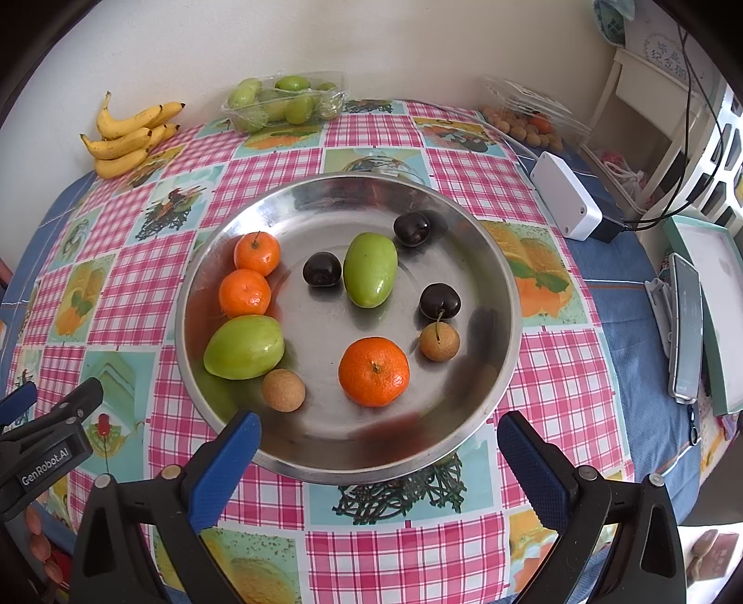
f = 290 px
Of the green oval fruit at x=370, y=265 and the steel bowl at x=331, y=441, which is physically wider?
the steel bowl

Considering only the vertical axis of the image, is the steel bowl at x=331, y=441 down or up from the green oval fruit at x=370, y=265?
down

